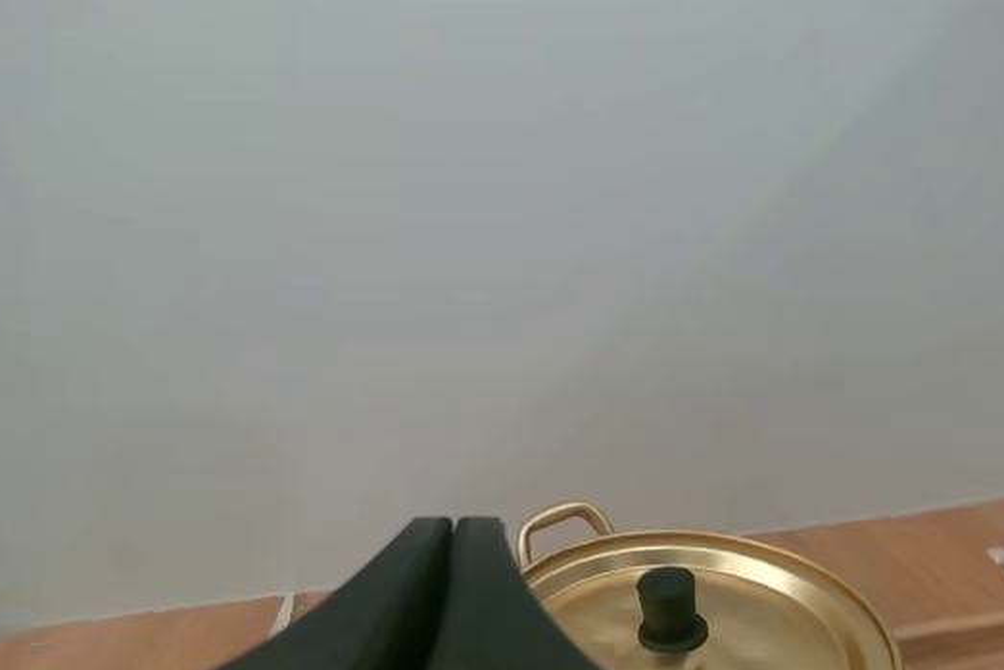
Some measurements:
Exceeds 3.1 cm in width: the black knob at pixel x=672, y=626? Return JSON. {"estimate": false}
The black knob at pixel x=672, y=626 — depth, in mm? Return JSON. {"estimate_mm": 287}
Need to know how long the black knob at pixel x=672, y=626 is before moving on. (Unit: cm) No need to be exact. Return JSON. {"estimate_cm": 3}
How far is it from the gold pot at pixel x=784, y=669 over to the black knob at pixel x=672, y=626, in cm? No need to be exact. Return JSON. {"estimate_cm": 4}
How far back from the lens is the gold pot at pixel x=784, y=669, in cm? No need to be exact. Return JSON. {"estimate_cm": 28}
